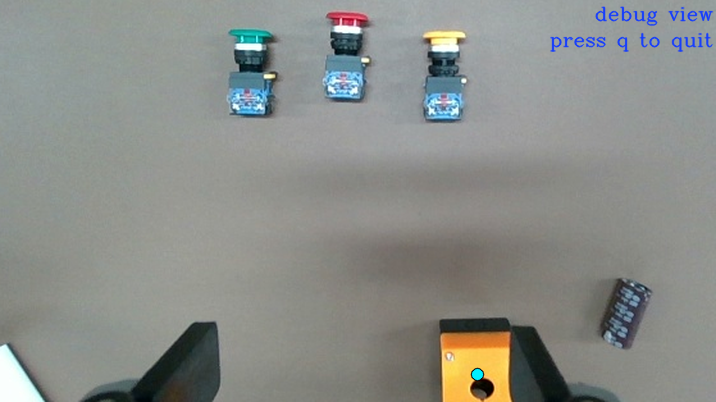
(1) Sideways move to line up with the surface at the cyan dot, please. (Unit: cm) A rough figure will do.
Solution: For the fingers to line up with the surface at the cyan dot, the hand should shift 8cm to the right.
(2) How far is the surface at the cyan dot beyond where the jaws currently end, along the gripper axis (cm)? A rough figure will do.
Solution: Counting only the direction the gripper points, the surface at the cyan dot is ahead of the jaw tips by 26cm.
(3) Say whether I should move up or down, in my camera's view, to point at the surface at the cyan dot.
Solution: To aim directly at the surface at the cyan dot, the end effector must shift, in its own camera frame, down.
